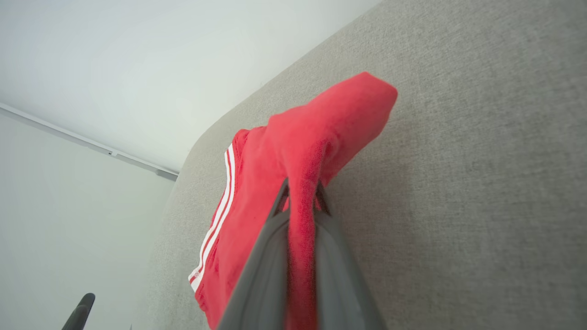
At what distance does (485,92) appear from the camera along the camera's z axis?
115 millimetres

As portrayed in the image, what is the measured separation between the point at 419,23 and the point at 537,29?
7.7cm

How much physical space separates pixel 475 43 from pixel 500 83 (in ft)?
0.116

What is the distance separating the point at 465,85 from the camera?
0.124 metres

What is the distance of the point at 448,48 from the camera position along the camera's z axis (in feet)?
0.461

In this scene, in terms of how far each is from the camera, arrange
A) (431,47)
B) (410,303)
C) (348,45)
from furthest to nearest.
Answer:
(348,45)
(431,47)
(410,303)

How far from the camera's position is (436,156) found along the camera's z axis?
0.120 metres

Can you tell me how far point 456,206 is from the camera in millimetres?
105

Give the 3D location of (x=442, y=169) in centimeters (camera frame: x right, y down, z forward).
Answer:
(7.7, 0.3, 11.6)

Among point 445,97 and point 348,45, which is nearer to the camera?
point 445,97

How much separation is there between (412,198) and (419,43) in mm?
115

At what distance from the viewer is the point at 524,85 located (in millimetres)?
103

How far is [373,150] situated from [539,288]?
0.098 meters

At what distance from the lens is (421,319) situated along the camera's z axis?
0.098m

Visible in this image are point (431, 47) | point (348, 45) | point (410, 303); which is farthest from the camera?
point (348, 45)

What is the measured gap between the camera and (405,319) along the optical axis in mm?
102

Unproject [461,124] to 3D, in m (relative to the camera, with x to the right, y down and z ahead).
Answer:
(0.088, -0.021, 0.117)

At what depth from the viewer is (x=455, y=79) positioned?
130mm

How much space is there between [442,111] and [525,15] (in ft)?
0.216

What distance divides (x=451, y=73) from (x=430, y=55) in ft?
0.079

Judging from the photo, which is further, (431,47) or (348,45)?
(348,45)

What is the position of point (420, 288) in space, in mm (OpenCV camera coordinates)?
(58, 58, 103)

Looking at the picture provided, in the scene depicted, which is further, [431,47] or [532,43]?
[431,47]
